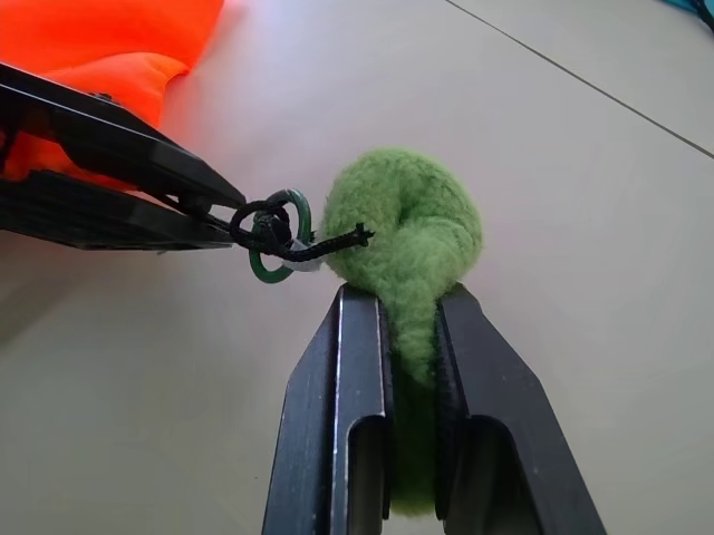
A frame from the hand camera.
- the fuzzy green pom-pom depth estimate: 0.086 m
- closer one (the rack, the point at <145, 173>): No rack visible
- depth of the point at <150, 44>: 0.208 m
